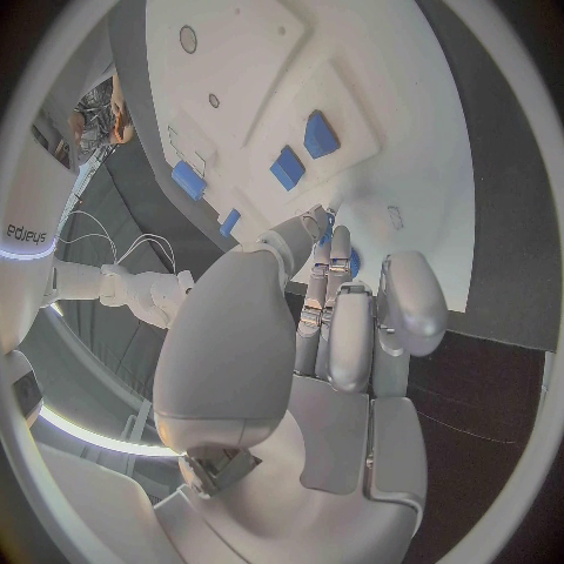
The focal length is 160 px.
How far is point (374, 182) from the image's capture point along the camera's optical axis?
0.313 ft

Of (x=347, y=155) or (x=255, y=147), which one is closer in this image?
(x=347, y=155)

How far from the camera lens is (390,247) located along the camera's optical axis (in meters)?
0.128

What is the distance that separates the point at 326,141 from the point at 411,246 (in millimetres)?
99

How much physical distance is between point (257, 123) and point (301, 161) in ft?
0.155

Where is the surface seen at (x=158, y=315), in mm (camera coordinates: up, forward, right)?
(-63, 314, -309)

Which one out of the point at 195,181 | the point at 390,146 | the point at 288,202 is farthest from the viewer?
the point at 195,181

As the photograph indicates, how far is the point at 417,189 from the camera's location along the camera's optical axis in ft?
0.251

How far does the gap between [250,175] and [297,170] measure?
0.082 meters

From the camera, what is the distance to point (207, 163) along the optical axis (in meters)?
0.173

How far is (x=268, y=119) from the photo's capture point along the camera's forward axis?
0.101 meters

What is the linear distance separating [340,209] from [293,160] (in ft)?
0.183

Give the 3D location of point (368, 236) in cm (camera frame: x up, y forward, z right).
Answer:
(3.6, 13.8, 8.0)

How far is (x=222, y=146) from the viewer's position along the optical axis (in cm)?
15.1

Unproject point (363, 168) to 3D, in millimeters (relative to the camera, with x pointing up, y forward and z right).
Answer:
(65, 93, 55)

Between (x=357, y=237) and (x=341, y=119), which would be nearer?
(x=341, y=119)

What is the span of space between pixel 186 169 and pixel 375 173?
0.972 ft

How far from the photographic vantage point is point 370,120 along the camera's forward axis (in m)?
0.066

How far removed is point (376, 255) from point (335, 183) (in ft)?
0.246

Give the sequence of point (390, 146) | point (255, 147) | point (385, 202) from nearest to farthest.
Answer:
point (390, 146) < point (385, 202) < point (255, 147)

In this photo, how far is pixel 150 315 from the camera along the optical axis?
31.0cm

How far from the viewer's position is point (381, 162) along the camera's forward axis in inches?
3.21
